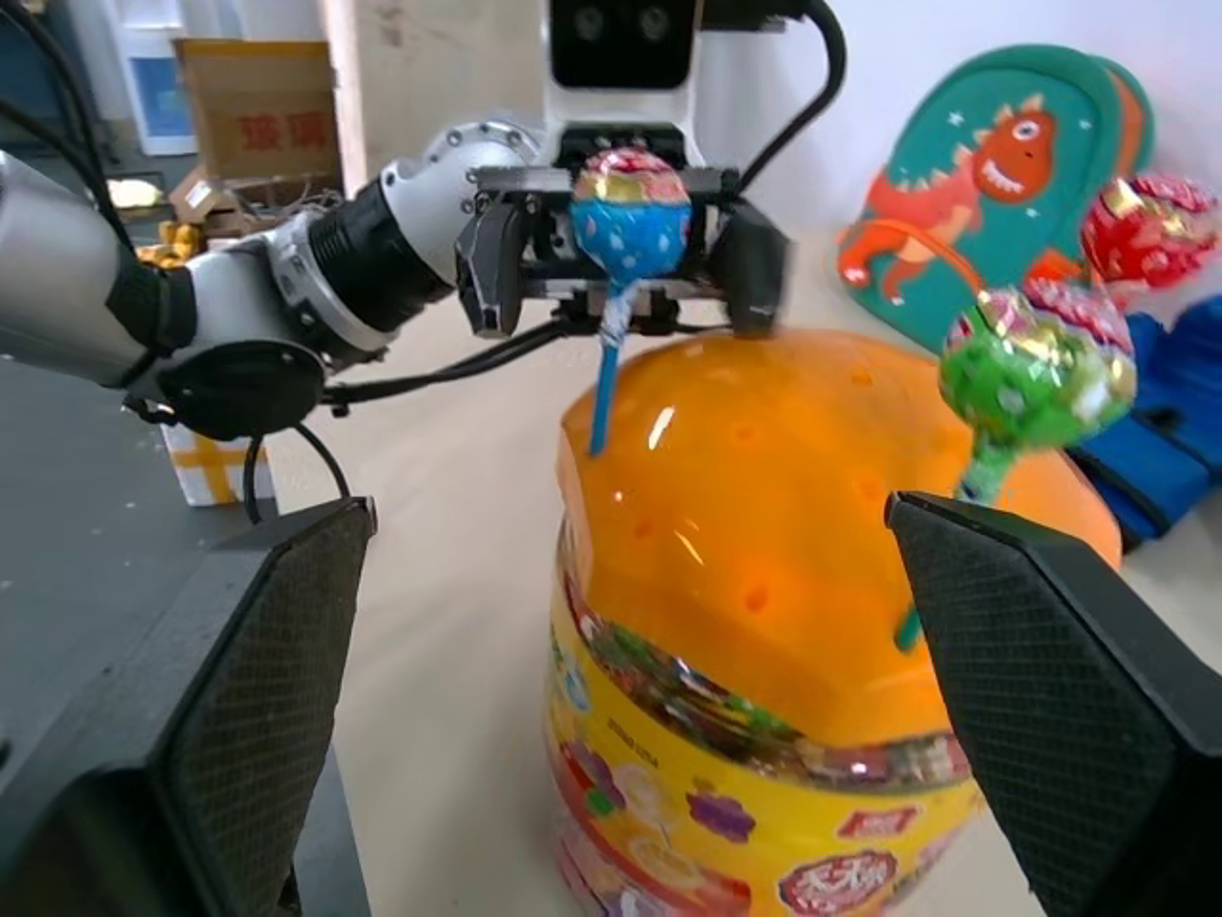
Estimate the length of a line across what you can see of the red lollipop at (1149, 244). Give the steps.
Actual size: about 2.6 cm
Edge pixels: (1149, 174), (1149, 287)
Size in pixels = 287 - 174 = 113 px
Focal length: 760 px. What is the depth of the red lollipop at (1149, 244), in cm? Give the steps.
Depth = focal length * actual size / size in pixels = 760 * 2.6 / 113 = 17.5 cm
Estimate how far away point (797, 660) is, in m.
0.153
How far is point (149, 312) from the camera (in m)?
0.286
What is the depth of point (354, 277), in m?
0.304
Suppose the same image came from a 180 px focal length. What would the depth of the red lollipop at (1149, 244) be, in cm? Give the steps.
Depth = focal length * actual size / size in pixels = 180 * 2.6 / 113 = 4.1 cm
